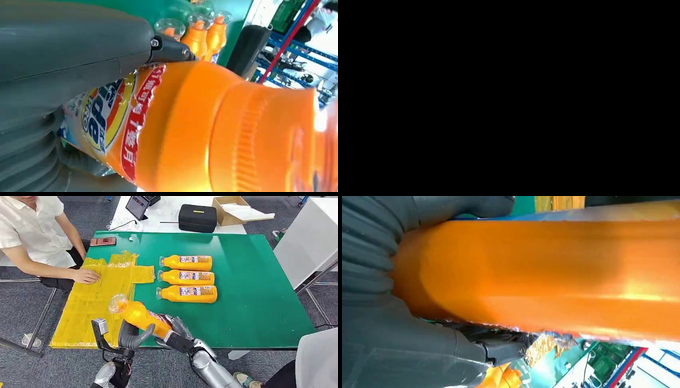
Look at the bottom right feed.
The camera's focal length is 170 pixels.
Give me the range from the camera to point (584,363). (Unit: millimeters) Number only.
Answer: 774
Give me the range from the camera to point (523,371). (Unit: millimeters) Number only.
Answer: 388
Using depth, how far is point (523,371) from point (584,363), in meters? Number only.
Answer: 0.511
